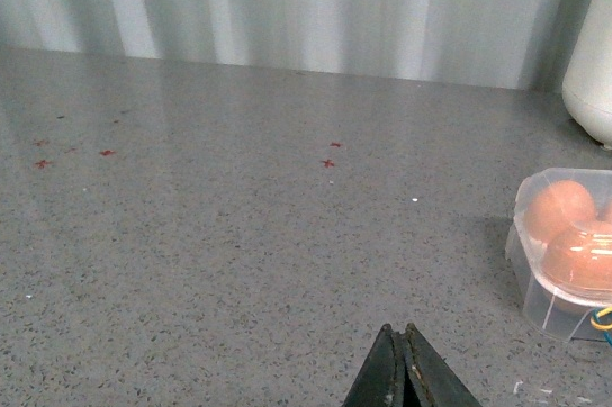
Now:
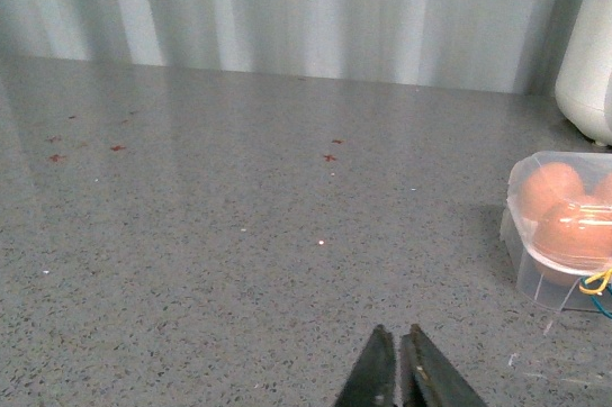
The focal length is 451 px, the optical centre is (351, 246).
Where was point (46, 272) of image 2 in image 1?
[29, 297]
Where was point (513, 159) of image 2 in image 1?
[519, 165]
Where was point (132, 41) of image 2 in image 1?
[124, 32]
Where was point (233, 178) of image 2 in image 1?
[227, 187]
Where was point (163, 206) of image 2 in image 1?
[154, 219]
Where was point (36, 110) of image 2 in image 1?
[24, 109]
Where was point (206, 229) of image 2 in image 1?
[198, 247]
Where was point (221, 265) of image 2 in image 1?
[213, 289]
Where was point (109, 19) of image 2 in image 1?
[101, 10]
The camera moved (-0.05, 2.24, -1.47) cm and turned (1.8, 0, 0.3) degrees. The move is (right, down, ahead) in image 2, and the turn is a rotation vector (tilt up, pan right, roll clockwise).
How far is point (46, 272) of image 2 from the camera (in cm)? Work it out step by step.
Same point in image 1: (29, 297)
Lens distortion: small
Corrected for the turn = (29, 297) rotated by (-1.8, 0, -0.3) degrees = (28, 313)
Shift in y = 313 - 272 = 41 px
Pixels from centre = 313 - 246 = 67 px
Depth = (focal length × move down - pixels from centre × move ahead) / shift = (451 × 2.24 - 67 × (-1.47)) / 41 = (1010.24 - (-98.49)) / 41 = 1108.73 / 41 = 27.0 cm
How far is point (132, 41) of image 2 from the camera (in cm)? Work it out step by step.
Same point in image 1: (124, 32)
Lens distortion: small
Corrected for the turn = (124, 32) rotated by (-1.8, 0, -0.3) degrees = (126, 50)
Shift in y = 50 - 41 = 9 px, too small to triangulate
Depth ≈ 74.5 cm
